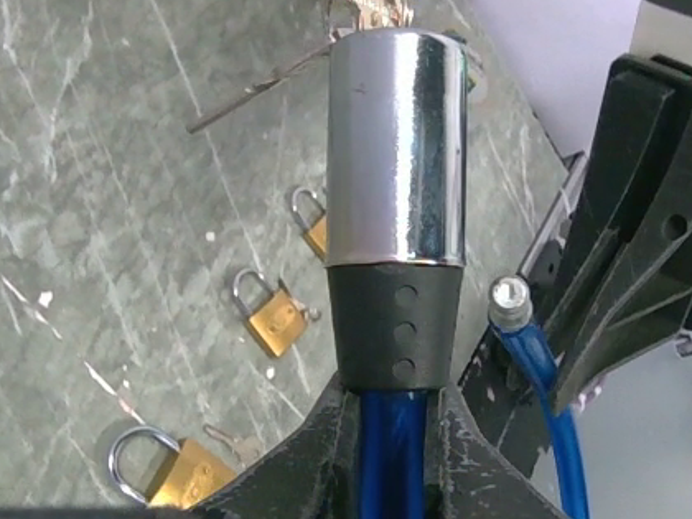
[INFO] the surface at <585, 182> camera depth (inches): 10.3
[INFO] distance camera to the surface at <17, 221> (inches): 15.4
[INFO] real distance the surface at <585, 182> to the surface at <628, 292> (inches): 1.8
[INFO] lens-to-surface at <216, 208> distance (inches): 18.9
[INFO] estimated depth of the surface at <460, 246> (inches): 4.9
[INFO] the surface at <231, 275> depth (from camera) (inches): 18.5
